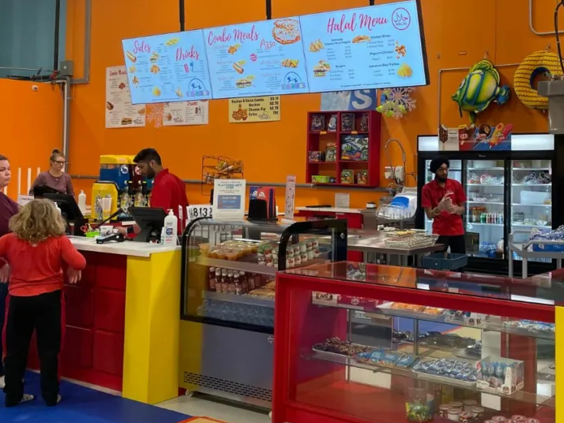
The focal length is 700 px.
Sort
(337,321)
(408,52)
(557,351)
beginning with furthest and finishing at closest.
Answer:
(408,52)
(337,321)
(557,351)

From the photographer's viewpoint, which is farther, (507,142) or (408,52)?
(507,142)

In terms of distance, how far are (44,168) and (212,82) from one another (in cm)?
581

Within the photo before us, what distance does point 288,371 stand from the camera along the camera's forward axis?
157 inches

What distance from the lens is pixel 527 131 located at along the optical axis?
7.81 m

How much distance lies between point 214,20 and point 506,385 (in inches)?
328

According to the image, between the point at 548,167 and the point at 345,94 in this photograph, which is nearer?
the point at 548,167

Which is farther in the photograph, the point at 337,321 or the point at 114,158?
the point at 114,158

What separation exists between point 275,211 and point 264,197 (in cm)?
33

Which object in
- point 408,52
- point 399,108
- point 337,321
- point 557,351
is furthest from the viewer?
point 399,108

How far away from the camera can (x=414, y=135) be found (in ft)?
28.4

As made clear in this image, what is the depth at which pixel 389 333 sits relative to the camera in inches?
157

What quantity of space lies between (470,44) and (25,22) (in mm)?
8104

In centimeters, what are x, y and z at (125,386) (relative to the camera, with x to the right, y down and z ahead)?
(-98, 110, 447)

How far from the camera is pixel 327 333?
13.7 feet

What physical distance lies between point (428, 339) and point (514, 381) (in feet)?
1.83

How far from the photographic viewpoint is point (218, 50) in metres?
7.53

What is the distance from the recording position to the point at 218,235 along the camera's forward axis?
4.58 meters

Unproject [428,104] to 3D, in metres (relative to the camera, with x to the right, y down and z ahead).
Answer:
(1.82, -1.33, 8.59)

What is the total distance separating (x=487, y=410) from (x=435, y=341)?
478 millimetres

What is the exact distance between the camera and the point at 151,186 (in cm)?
706

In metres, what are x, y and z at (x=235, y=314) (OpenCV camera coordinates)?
(-0.29, 0.65, 4.43)

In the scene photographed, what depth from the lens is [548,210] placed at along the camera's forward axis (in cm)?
751
